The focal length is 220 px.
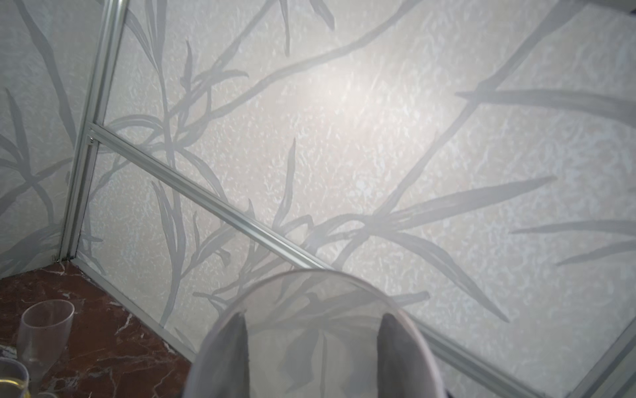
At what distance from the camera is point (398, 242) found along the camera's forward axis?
17.61 inches

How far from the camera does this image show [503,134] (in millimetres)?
380

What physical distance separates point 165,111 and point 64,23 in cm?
26.4

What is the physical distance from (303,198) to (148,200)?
0.451m

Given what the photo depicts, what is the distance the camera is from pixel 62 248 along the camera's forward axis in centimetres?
69.2

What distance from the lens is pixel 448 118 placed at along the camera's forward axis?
0.402 m

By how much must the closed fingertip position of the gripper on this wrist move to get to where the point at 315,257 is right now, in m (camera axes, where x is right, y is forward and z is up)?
(0.013, 0.399, -0.066)

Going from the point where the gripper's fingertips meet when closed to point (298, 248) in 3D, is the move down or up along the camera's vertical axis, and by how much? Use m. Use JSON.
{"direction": "down", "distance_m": 0.049}

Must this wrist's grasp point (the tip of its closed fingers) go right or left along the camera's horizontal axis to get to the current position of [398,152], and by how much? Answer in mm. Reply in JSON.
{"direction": "right", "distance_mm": 172}

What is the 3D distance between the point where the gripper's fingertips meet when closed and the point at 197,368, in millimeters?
41

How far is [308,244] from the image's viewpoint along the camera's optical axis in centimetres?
50.3

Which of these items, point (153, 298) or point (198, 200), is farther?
point (153, 298)

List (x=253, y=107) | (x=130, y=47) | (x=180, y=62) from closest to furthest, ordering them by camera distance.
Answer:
(x=253, y=107)
(x=180, y=62)
(x=130, y=47)

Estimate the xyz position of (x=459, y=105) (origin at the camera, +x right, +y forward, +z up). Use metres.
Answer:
(0.264, 0.394, 0.156)

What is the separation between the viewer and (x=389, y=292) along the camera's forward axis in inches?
18.19

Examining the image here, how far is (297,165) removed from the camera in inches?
19.43

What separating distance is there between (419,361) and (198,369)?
67 millimetres

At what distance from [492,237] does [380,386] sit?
1.401 feet

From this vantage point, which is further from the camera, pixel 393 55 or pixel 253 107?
pixel 253 107

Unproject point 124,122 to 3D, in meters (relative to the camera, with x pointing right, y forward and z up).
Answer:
(-0.511, 0.618, 0.202)

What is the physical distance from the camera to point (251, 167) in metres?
0.526

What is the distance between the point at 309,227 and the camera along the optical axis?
0.498 metres

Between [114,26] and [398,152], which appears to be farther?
[114,26]

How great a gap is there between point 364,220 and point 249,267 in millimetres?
300

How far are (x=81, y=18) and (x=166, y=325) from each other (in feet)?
2.512

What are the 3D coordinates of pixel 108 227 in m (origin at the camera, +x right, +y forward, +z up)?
(-0.606, 0.674, -0.076)

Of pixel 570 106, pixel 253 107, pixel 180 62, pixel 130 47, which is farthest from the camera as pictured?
pixel 130 47
